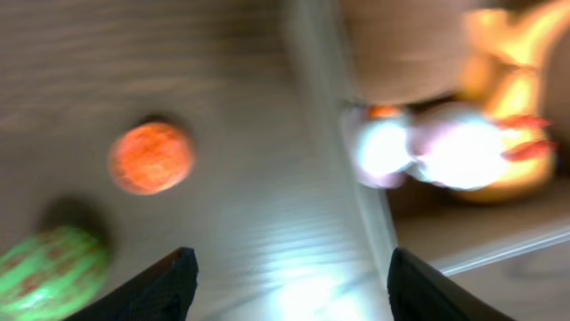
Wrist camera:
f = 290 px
Q1. Compute the distance from the fingertips to the green ball at (54,267).
A1. 18.3 cm

Q2. pointing at the yellow toy: required horizontal and vertical move
A2. right: 15.1 cm, then up: 6.0 cm

Q3. what's the side-to-side gap from the fingers to the small orange ball at (153,160)
A3. left: 10.0 cm

Q4. If we only count the gripper's forward direction, how far is the yellow toy from the fingertips?
A4. 13.5 cm

Q5. How far past the fingertips, in the pointing direction, is the small orange ball at (153,160)?
A5. 12.4 cm

